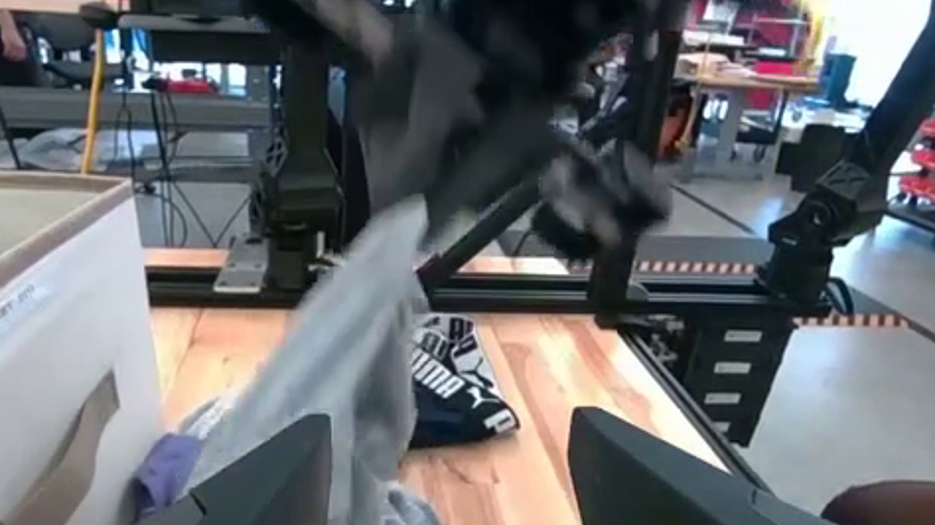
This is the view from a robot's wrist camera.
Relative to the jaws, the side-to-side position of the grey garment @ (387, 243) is 1.5 centimetres left.
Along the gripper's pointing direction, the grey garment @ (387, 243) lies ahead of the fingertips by 11.0 centimetres.
